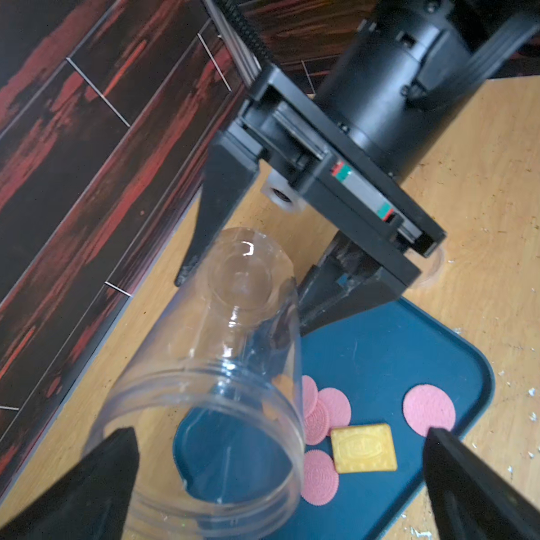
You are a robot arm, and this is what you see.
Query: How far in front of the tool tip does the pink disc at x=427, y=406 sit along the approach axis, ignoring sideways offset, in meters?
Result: 0.130 m or so.
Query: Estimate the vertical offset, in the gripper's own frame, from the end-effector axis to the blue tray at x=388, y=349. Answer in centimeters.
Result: Shift 11.6 cm down.
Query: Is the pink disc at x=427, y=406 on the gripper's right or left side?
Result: From what I can see, right.
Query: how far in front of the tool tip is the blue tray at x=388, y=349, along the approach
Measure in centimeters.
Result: 18.1 cm from the fingertips.
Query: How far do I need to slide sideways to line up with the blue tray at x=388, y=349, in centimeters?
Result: Approximately 11.6 cm right.
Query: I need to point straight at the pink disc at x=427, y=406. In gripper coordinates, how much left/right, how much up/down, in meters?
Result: It's 0.137 m right and 0.134 m down.
